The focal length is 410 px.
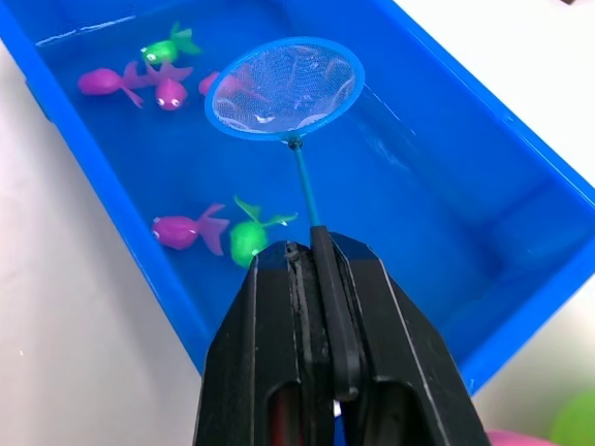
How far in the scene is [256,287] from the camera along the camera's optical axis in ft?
0.23

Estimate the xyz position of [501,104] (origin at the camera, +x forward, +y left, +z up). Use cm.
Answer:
(21.4, -10.7, 6.2)

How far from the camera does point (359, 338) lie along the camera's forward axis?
6.3 cm

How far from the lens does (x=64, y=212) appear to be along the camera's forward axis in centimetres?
21.7

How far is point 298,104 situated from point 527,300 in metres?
0.13

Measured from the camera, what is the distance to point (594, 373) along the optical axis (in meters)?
0.23

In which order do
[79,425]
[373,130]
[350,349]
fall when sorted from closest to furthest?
[350,349], [79,425], [373,130]

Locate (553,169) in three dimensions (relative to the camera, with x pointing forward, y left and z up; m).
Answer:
(0.201, -0.126, 0.026)

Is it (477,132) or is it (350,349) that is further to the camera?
(477,132)

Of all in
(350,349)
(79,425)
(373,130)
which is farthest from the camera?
(373,130)

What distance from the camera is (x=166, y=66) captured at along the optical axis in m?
0.25

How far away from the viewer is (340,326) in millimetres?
64

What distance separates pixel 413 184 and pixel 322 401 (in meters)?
0.21

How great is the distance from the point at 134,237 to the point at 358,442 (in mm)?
107

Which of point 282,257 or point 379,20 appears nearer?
point 282,257

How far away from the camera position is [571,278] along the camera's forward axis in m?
0.18

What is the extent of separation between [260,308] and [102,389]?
162mm

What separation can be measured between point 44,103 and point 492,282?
23.7 cm

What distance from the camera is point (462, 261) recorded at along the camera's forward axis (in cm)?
23.5

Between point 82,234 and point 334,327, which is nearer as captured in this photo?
point 334,327

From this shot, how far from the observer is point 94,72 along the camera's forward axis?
0.764ft

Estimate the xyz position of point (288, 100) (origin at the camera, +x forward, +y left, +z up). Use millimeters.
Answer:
(194, 4, 59)

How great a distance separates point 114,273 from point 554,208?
228 mm
